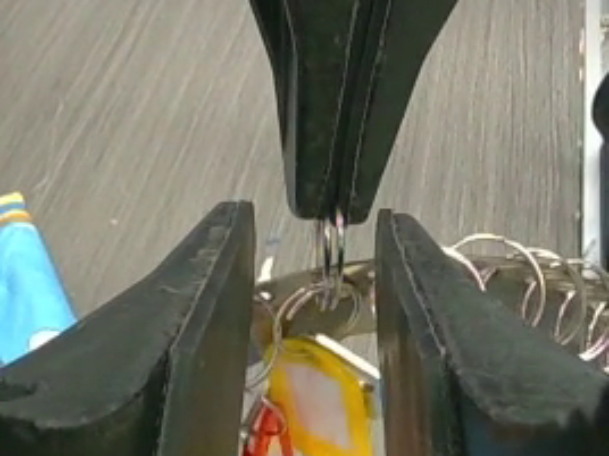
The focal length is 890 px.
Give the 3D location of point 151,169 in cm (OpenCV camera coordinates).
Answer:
(-8.6, -3.4, 50.6)

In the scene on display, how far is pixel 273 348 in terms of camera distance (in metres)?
0.172

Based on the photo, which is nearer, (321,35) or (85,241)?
(321,35)

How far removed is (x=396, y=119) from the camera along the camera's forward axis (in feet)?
0.484

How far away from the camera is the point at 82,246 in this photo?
0.472 metres

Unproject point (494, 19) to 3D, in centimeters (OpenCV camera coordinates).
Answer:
(12.6, -13.9, 57.8)

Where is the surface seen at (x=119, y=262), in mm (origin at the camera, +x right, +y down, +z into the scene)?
(-95, 16, 464)

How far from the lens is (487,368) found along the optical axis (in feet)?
0.270

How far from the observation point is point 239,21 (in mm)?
587

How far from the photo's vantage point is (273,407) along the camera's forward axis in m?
0.179

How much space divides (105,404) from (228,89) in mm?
488

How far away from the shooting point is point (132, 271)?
46.1 cm

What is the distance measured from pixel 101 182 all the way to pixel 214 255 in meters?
0.396

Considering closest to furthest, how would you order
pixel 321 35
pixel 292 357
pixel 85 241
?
pixel 321 35 → pixel 292 357 → pixel 85 241

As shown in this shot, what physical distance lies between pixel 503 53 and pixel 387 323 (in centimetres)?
47.0

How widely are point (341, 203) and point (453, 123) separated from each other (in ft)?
1.220

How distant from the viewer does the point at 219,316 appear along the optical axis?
0.337ft

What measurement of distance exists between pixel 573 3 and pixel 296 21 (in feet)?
1.667

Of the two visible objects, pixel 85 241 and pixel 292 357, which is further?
pixel 85 241

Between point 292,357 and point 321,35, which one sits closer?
point 321,35

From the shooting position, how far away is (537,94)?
1.744 feet

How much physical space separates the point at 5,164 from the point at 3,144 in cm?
1.8

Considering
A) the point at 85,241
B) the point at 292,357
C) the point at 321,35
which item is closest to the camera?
the point at 321,35
